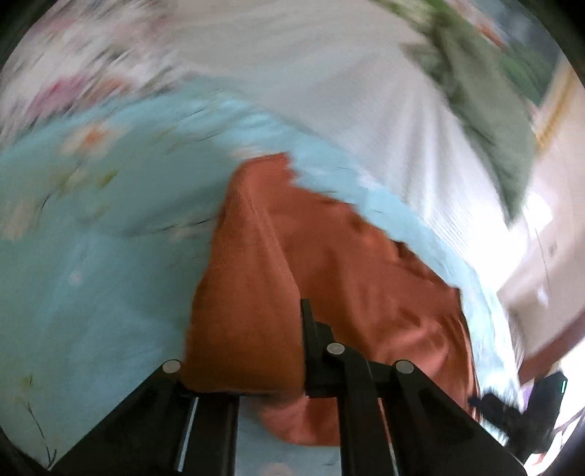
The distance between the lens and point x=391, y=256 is 333 mm.
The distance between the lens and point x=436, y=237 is 496 mm.
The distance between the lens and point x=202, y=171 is 246 mm.
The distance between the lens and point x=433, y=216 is 498 mm.
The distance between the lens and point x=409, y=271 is 329 mm.
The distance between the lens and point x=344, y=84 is 342 mm.
